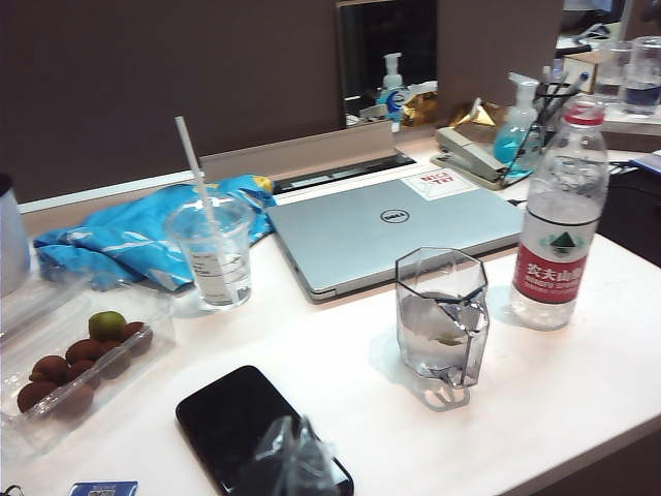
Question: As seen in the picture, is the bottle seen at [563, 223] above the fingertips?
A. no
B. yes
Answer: B

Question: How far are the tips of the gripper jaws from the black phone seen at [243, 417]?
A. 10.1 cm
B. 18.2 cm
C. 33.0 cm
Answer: C

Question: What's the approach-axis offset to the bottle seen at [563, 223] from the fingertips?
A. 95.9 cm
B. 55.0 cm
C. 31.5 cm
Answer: C

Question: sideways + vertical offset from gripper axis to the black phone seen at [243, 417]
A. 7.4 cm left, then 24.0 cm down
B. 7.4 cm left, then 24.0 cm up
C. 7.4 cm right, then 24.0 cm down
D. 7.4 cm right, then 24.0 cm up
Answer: A

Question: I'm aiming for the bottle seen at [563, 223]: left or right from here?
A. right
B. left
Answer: A

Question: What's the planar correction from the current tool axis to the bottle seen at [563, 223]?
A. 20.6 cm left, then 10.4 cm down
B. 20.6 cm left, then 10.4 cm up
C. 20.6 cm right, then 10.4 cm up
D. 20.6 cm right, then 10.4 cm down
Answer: D

